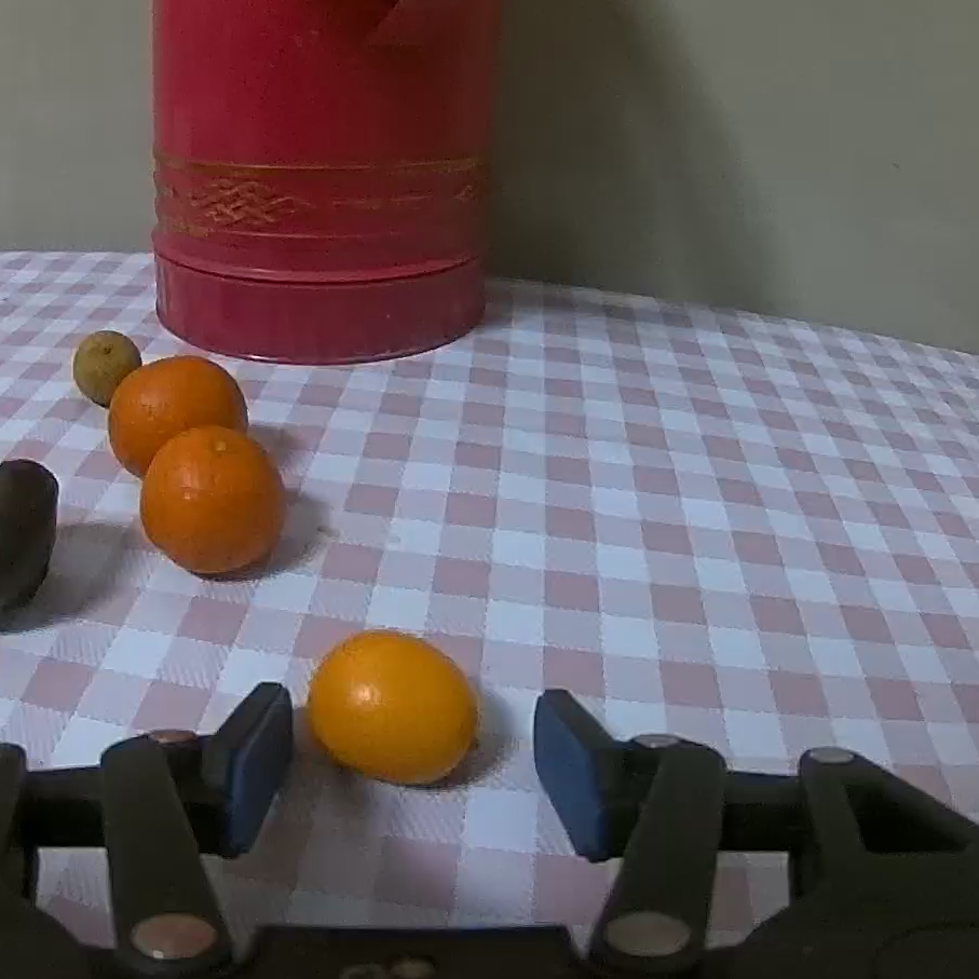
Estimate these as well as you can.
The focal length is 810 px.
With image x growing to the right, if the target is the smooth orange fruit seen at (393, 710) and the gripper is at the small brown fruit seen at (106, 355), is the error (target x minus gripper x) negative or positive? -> positive
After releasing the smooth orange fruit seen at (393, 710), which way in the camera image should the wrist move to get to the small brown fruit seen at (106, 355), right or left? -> left
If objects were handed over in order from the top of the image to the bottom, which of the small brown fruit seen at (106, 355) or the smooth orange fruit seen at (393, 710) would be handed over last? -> the smooth orange fruit
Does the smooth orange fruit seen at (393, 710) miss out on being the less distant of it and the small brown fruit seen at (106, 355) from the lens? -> no
